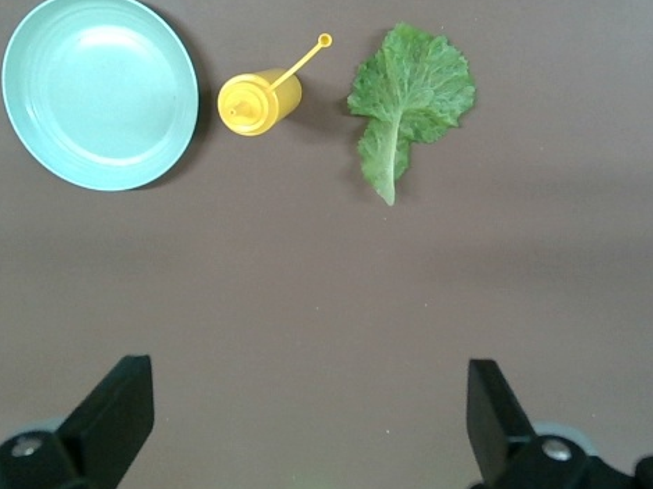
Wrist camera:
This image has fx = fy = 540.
### If the yellow squeeze bottle near (256, 100) drifted to the right in the image, would it gain clearance from the green lettuce leaf?
no

### Imagine a barrier running down the right edge of the frame. Which would be nearer to it sideways, the green lettuce leaf or the yellow squeeze bottle near (256, 100)?
the green lettuce leaf

